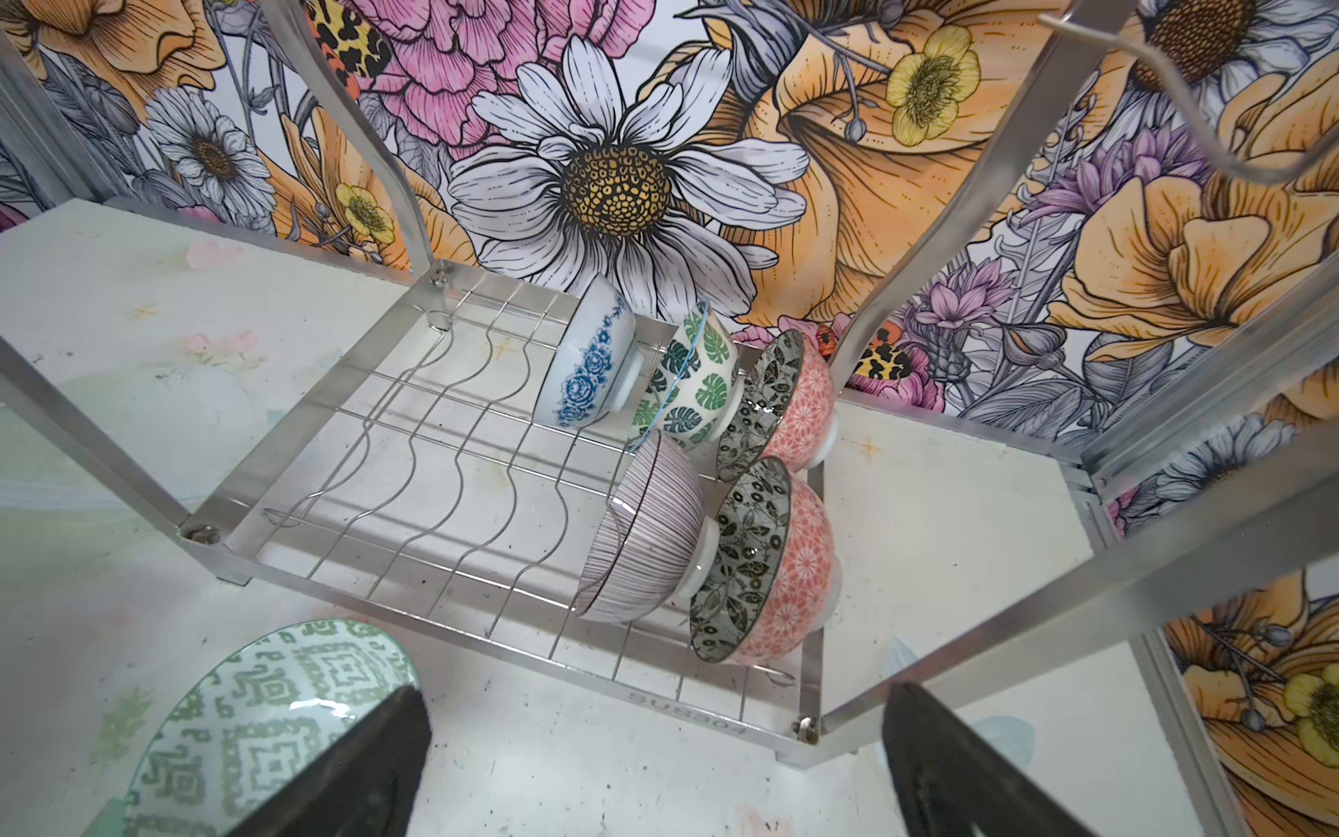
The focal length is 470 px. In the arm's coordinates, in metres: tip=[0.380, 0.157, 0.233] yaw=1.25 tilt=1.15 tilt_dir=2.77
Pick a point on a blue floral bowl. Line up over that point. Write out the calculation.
Blue floral bowl: pixel (590, 363)
Going straight down, the gripper lands at: (605, 799)
Gap right in the image: about -0.030 m
Gap up in the image: about 0.216 m
Image right, in the arm's axes = (cos(yaw), sin(yaw)) = (cos(1.25), sin(1.25)) = (0.315, 0.949)
Image up, in the arm's axes = (-sin(yaw), cos(yaw)) = (-0.949, 0.315)
Move = gap right * image right + gap up * image up = -0.030 * (0.315, 0.949) + 0.216 * (-0.949, 0.315) = (-0.214, 0.040) m
Goal = tip + move = (0.380, 0.157) + (-0.214, 0.040) = (0.166, 0.197) m
Distance to move = sqrt((-0.214)^2 + 0.040^2) = 0.218 m
Lined up to begin with (within 0.02 m)? 0.218 >= 0.02, so no
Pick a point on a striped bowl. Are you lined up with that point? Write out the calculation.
Striped bowl: pixel (653, 536)
Going straight down, the gripper lands at: (605, 799)
Gap right in the image: about 0.012 m
Gap up in the image: about 0.093 m
Image right, in the arm's axes = (cos(yaw), sin(yaw)) = (cos(1.25), sin(1.25)) = (0.315, 0.949)
Image up, in the arm's axes = (-sin(yaw), cos(yaw)) = (-0.949, 0.315)
Move = gap right * image right + gap up * image up = 0.012 * (0.315, 0.949) + 0.093 * (-0.949, 0.315) = (-0.084, 0.041) m
Goal = tip + move = (0.380, 0.157) + (-0.084, 0.041) = (0.296, 0.198) m
Distance to move = sqrt((-0.084)^2 + 0.041^2) = 0.093 m
Lined up (within 0.02 m)? 0.093 >= 0.02, so no
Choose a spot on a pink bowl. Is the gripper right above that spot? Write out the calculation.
Pink bowl: pixel (783, 593)
Going straight down, the gripper lands at: (605, 799)
Gap right in the image: about 0.074 m
Gap up in the image: about 0.067 m
Image right, in the arm's axes = (cos(yaw), sin(yaw)) = (cos(1.25), sin(1.25)) = (0.315, 0.949)
Image up, in the arm's axes = (-sin(yaw), cos(yaw)) = (-0.949, 0.315)
Move = gap right * image right + gap up * image up = 0.074 * (0.315, 0.949) + 0.067 * (-0.949, 0.315) = (-0.040, 0.091) m
Goal = tip + move = (0.380, 0.157) + (-0.040, 0.091) = (0.340, 0.248) m
Distance to move = sqrt((-0.040)^2 + 0.091^2) = 0.099 m
Lined up (within 0.02 m)? 0.099 >= 0.02, so no
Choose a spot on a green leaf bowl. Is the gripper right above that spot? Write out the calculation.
Green leaf bowl: pixel (689, 384)
Going straight down, the gripper lands at: (605, 799)
Gap right in the image: about 0.036 m
Gap up in the image: about 0.200 m
Image right, in the arm's axes = (cos(yaw), sin(yaw)) = (cos(1.25), sin(1.25)) = (0.315, 0.949)
Image up, in the arm's axes = (-sin(yaw), cos(yaw)) = (-0.949, 0.315)
Move = gap right * image right + gap up * image up = 0.036 * (0.315, 0.949) + 0.200 * (-0.949, 0.315) = (-0.178, 0.097) m
Goal = tip + move = (0.380, 0.157) + (-0.178, 0.097) = (0.202, 0.254) m
Distance to move = sqrt((-0.178)^2 + 0.097^2) = 0.203 m
Lined up (within 0.02 m)? 0.203 >= 0.02, so no
